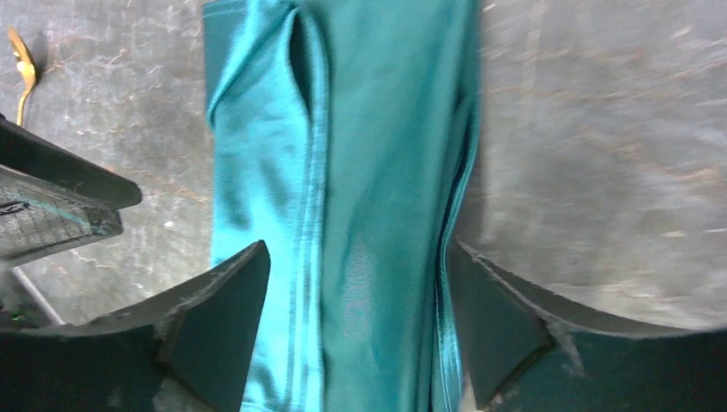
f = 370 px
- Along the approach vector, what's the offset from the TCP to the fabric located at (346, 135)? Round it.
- 7 centimeters
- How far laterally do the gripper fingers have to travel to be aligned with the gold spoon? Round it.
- left: 32 centimeters
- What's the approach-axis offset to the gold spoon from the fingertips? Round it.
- 24 centimeters
